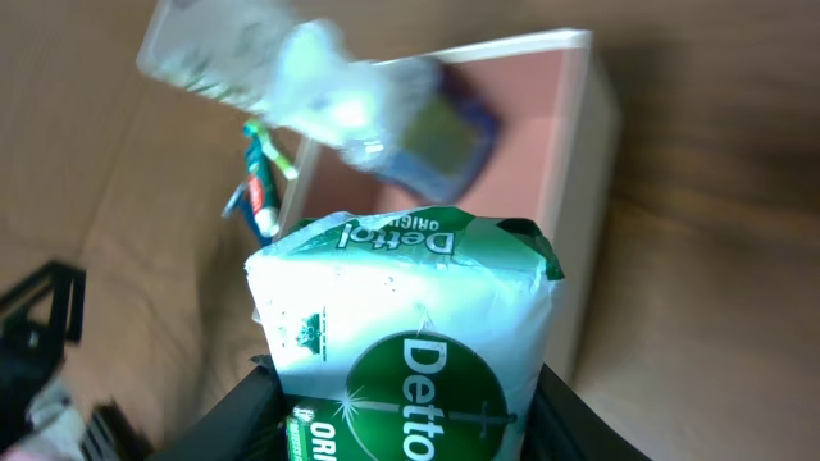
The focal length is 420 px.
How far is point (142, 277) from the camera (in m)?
0.625
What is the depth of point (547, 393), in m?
0.071
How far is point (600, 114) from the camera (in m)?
0.247
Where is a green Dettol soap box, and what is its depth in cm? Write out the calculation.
Location: (402, 296)
Endpoints: (265, 334), (543, 334)
Apparent size = 543 − 265 = 278 px
Physical size ≈ 4.7 cm
Depth = focal length × physical size / apparent size = 420 × 4.7 / 278 = 7.1 cm
